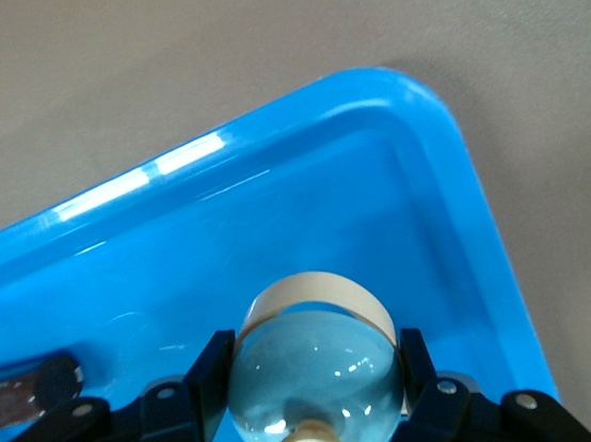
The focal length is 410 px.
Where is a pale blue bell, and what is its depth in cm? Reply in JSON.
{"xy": [316, 376], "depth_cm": 11.2}
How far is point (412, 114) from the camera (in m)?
0.149
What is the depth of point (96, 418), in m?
0.101
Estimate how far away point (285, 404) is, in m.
0.111
